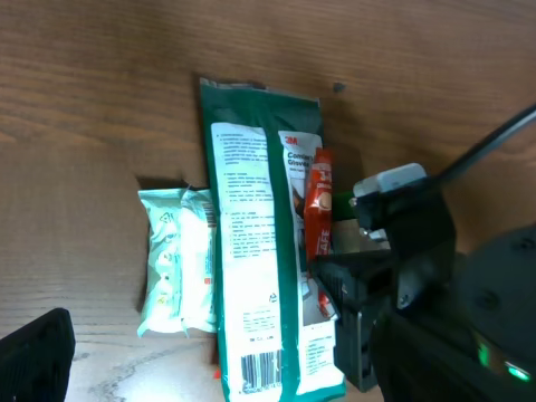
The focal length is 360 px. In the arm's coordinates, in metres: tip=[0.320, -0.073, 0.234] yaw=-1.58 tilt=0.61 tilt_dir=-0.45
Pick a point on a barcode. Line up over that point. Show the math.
Barcode: at (259, 364)
Where the gripper would land: (140, 262)
Offset right in the image: about 0.093 m
Offset up in the image: about -0.079 m
Image right, in the arm's axes = (cos(yaw), sin(yaw)) = (cos(-1.58), sin(-1.58)) = (-0.009, -1.000)
Image up, in the arm's axes = (-sin(yaw), cos(yaw)) = (1.000, -0.009)
Move = offset right * image right + offset up * image up = 0.093 * (-0.009, -1.000) + (-0.079) * (1.000, -0.009) = (-0.080, -0.092) m
New position = tip + move = (0.320, -0.073) + (-0.080, -0.092) = (0.240, -0.165) m
Length of the move = sqrt((-0.080)^2 + (-0.092)^2) = 0.122 m
Lined up before the move (within 0.02 m)? 0.122 >= 0.02, so no
